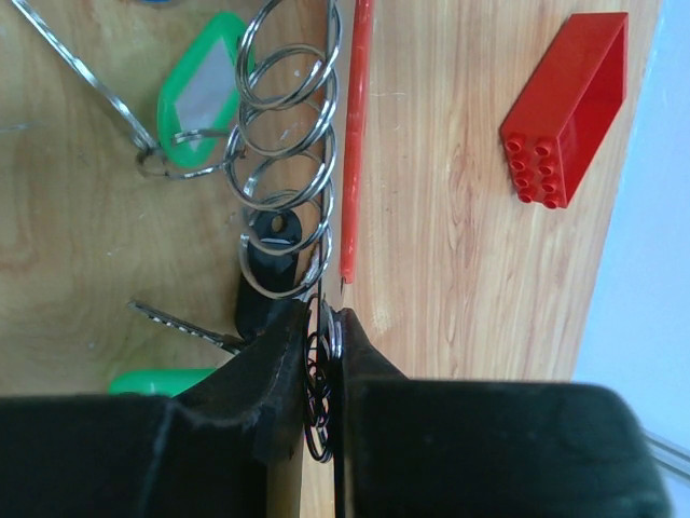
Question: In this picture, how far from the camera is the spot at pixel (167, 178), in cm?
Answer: 12.6cm

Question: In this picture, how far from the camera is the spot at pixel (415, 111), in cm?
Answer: 19.8cm

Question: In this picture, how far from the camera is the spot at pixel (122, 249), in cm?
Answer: 12.2cm

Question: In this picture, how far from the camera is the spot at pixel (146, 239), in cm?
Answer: 12.6cm

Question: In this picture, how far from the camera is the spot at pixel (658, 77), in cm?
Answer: 45.4cm

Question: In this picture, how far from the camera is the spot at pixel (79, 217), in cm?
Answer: 11.2cm

